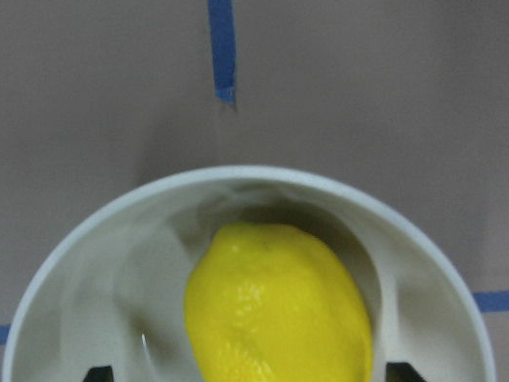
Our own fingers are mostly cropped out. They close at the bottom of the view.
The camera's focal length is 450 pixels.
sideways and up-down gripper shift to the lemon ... 1.0 cm right, 1.8 cm up
